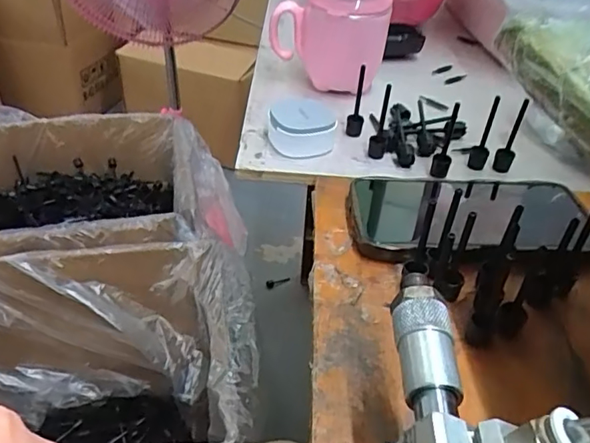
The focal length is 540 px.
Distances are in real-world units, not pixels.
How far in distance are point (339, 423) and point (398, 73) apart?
0.410m

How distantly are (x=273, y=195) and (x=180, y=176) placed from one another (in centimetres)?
57.7

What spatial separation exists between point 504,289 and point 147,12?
84.8cm

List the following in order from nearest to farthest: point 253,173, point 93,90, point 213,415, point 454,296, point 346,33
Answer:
point 454,296, point 253,173, point 346,33, point 213,415, point 93,90

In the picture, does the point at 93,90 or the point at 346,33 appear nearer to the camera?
the point at 346,33

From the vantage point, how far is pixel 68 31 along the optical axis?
166.7 centimetres

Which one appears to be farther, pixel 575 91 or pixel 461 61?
pixel 461 61

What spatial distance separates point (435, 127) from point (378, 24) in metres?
0.107

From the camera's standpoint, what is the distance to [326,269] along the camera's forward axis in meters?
0.341

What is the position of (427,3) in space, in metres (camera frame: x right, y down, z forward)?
(0.160, -0.264, 0.647)

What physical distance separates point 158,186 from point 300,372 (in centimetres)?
47.7

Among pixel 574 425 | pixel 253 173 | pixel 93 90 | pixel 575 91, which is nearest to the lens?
pixel 574 425

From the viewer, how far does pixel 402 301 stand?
22.8 cm

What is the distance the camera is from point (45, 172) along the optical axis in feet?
3.333

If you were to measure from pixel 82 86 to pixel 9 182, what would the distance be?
85.3 cm

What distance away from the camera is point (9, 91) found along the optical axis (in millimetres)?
1802

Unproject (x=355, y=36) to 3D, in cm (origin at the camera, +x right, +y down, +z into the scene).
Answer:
(5.8, -17.6, 51.0)

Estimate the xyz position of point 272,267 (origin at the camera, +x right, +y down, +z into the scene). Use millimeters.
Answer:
(-56, 115, 1342)

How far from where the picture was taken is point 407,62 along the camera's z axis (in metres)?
0.605

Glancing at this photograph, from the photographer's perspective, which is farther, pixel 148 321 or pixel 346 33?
pixel 148 321

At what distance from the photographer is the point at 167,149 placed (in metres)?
1.030

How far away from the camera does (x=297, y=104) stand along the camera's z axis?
0.448 m

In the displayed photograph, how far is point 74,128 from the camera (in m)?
1.002
